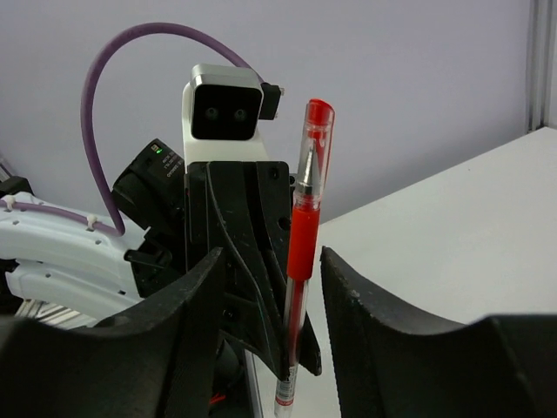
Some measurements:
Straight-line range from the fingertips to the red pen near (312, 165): 5.7cm.
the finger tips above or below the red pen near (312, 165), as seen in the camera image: Below.
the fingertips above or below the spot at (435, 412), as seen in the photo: Above.
